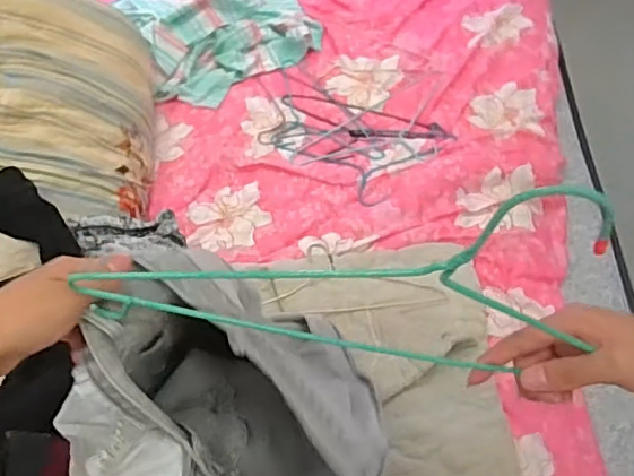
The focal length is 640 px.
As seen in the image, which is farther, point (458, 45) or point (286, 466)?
point (458, 45)

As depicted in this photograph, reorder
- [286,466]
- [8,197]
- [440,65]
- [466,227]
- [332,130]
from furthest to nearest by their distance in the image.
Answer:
[440,65], [332,130], [466,227], [8,197], [286,466]

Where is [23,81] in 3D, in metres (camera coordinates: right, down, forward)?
(-0.594, -0.312, 1.262)

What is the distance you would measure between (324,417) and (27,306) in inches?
10.60

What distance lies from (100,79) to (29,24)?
0.609 feet

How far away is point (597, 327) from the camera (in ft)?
1.514

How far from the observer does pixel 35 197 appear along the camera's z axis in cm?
110.6

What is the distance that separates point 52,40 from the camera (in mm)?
1364

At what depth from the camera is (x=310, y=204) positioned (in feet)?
4.732

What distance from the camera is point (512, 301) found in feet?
4.371

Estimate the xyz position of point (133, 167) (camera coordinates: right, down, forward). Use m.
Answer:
(-0.400, -0.149, 1.363)

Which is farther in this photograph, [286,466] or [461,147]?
[461,147]

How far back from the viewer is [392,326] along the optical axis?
4.036ft

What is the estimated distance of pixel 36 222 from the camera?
1108 millimetres

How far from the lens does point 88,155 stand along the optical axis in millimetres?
1298

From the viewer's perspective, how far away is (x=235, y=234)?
4.625 ft

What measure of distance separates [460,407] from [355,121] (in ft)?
2.658

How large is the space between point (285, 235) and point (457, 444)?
57.8cm

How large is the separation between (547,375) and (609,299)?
3.646 feet

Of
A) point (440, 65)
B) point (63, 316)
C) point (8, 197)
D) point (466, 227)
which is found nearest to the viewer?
point (63, 316)

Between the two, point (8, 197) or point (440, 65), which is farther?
point (440, 65)

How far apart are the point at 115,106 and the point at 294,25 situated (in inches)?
23.79

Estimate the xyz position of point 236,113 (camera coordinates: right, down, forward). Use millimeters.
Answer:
(-210, -310, 1639)
